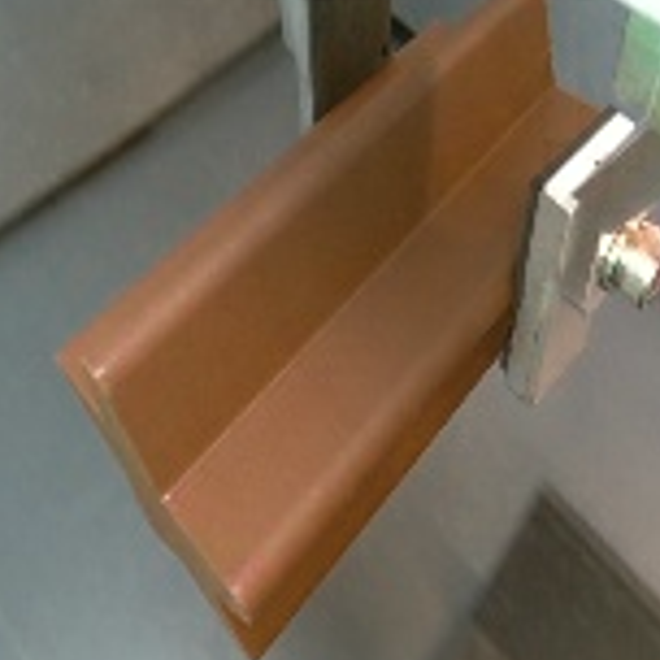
sensor-to-spot at pixel column 240, row 466 distance (millimetres) ... 111
depth of the spot at pixel column 570, row 319 (millimetres) ... 123
camera depth of the spot at pixel column 466, row 371 (millimetres) ... 126
the spot at pixel column 54, row 28 z distance from camera (millimetres) ... 283
